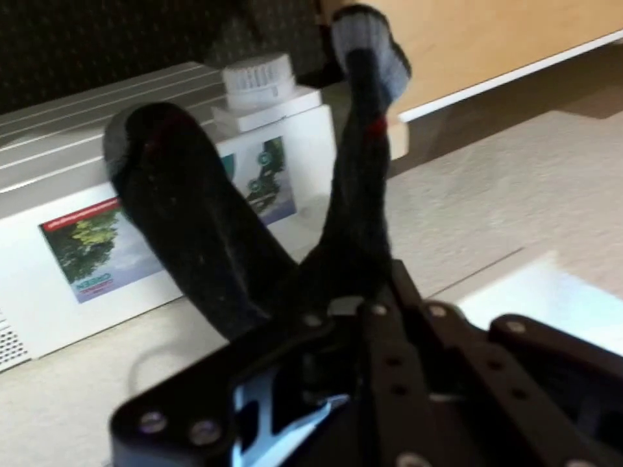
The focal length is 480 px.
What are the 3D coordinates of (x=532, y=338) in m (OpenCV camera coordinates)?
(0.053, 0.025, 0.117)

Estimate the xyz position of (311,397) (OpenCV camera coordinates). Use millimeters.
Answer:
(0, 42, 123)

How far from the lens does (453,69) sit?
1.197 feet

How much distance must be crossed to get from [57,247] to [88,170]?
0.236ft

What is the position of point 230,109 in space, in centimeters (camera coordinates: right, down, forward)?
(-7.2, -10.9, 41.7)

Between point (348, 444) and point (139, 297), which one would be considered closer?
point (348, 444)

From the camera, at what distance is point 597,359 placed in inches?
4.31

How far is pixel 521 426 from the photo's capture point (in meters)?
0.08

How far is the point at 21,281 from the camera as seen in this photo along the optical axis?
0.35m

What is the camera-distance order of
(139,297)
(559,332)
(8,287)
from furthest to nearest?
(139,297)
(8,287)
(559,332)

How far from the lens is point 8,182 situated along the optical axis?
410mm

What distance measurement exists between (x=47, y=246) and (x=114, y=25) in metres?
0.62

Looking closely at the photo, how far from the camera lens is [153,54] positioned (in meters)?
0.87

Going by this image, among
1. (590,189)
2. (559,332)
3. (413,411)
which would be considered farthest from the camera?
(590,189)

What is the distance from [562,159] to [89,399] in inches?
20.83

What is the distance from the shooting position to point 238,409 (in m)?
0.09

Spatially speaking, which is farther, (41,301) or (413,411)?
(41,301)

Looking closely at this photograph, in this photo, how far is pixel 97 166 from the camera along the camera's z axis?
15.58 inches

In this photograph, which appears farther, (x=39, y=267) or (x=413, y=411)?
(x=39, y=267)

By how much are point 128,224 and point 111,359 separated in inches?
4.29

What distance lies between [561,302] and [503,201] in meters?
0.14

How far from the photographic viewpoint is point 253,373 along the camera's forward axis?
0.10 metres
